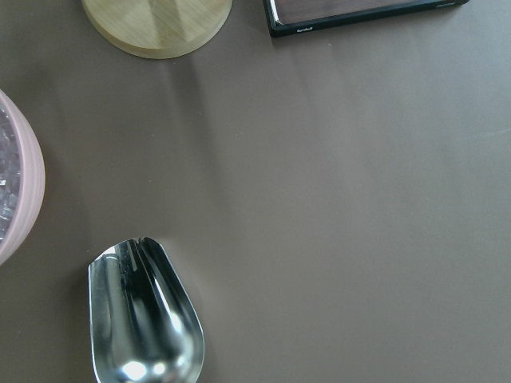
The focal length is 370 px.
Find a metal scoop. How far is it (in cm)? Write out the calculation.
Pixel: (146, 330)
Edge pixels: (90, 313), (193, 309)
Span in pixels = √((193 - 90)² + (313 - 309)²) = 103 px
Actual span ≈ 9.1 cm
Depth = focal length × actual span / span in pixels = 370 × 9.1 / 103 = 32.7 cm
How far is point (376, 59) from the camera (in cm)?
37.7
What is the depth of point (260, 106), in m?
0.370
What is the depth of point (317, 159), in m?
0.370
